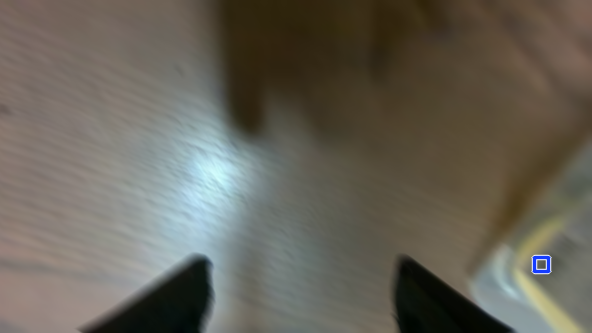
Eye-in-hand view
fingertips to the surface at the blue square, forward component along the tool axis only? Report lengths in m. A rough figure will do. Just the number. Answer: 0.06
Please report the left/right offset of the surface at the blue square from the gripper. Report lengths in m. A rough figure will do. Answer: right 0.14
